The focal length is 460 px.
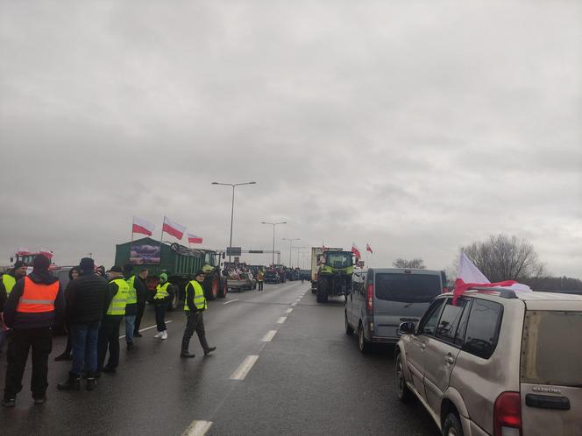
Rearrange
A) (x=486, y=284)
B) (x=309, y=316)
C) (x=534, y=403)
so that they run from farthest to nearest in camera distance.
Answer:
1. (x=309, y=316)
2. (x=486, y=284)
3. (x=534, y=403)

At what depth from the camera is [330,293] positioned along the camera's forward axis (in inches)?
938

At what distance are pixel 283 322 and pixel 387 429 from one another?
9.57 metres

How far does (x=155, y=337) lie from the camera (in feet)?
36.0

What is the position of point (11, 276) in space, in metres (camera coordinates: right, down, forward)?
(-5.67, 1.18, 9.37)

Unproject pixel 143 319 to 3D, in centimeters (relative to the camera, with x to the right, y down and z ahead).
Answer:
(-465, 321, 1452)

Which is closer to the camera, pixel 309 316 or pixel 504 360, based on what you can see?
pixel 504 360

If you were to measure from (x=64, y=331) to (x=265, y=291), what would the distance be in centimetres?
2479

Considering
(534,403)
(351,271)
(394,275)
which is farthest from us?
(351,271)

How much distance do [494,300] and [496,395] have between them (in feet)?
2.71

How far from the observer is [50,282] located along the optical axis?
5848 mm

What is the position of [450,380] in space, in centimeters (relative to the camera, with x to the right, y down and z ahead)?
(135, 138, 391)

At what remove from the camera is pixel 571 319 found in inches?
125

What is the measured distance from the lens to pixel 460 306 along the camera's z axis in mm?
4402

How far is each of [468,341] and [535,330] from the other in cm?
74

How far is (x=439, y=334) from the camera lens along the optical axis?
468 centimetres

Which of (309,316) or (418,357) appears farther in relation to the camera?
(309,316)

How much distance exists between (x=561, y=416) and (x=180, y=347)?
8081mm

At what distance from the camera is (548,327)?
3172 mm

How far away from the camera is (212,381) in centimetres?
684

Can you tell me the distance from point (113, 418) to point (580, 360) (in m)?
4.58

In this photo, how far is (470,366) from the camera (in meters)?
3.57

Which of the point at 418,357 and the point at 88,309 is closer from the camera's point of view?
the point at 418,357
